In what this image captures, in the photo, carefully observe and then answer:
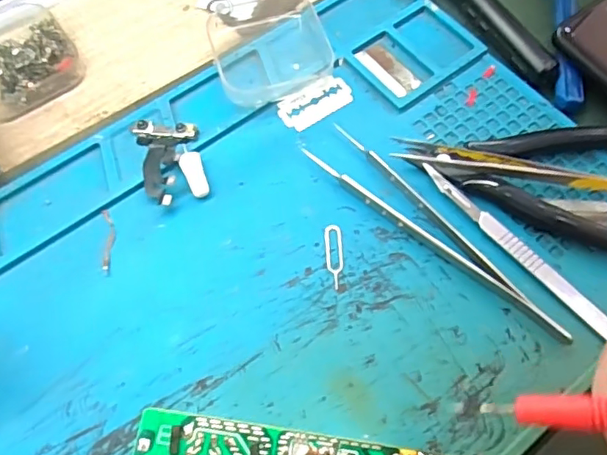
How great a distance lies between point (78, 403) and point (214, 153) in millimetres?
136

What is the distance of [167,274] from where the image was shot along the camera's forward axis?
0.880 feet

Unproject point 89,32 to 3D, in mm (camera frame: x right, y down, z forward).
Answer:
(-128, -117, 334)

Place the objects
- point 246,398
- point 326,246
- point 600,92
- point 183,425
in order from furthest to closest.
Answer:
1. point 600,92
2. point 326,246
3. point 246,398
4. point 183,425

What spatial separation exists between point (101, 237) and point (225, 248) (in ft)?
0.200

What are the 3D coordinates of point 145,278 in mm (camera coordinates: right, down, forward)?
(-76, 24, 267)

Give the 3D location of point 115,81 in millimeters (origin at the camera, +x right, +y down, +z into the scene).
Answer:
(-109, -85, 323)

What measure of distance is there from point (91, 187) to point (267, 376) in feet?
0.430

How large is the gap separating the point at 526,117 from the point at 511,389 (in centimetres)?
14.9

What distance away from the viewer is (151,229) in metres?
0.277

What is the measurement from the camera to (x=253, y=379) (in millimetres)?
247

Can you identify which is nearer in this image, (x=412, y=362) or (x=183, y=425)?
(x=183, y=425)

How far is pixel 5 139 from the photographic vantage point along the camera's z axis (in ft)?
1.005

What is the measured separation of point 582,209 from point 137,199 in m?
0.223

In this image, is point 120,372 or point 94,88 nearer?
point 120,372

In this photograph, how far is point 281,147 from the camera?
0.298 m

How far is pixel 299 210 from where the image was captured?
283mm

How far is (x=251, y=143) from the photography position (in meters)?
0.298

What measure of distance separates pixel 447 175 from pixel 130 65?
193mm

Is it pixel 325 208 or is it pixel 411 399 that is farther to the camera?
pixel 325 208

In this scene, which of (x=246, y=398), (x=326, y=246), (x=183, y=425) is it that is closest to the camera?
(x=183, y=425)

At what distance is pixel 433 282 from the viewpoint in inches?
10.47

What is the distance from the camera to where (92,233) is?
0.274 meters
